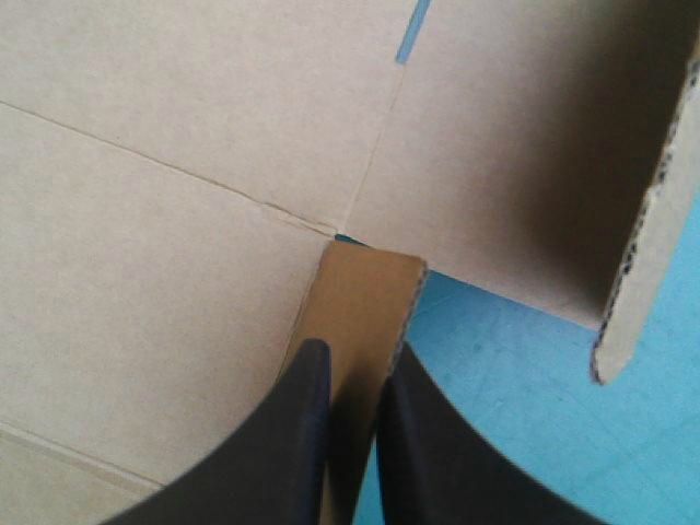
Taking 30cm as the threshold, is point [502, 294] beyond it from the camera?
no

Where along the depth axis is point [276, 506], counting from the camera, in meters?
about 0.062m

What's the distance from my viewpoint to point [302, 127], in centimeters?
about 18.2cm

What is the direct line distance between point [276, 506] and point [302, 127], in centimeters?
about 13.8cm

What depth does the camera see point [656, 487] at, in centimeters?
about 19.0cm

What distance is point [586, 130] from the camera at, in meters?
about 0.178m

